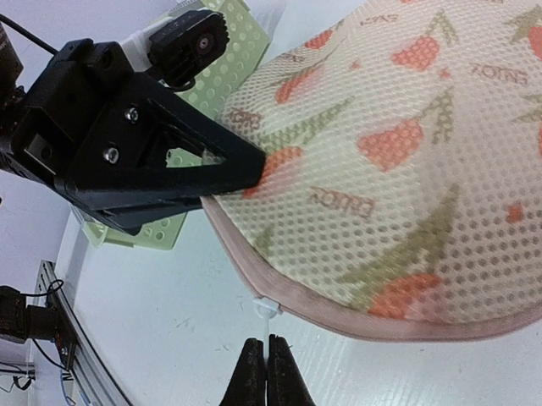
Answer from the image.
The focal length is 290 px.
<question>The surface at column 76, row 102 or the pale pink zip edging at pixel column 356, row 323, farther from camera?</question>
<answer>The surface at column 76, row 102.</answer>
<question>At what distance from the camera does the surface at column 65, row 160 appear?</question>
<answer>4.3 inches.</answer>
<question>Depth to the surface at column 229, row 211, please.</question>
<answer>4.5 inches.</answer>
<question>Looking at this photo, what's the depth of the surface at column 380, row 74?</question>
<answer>3.8 inches.</answer>
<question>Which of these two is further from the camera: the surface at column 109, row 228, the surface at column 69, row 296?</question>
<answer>The surface at column 69, row 296.</answer>
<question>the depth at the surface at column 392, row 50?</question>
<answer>3.9 inches.</answer>
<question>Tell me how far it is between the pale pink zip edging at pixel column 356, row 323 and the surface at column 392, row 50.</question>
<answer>4.1 inches.</answer>
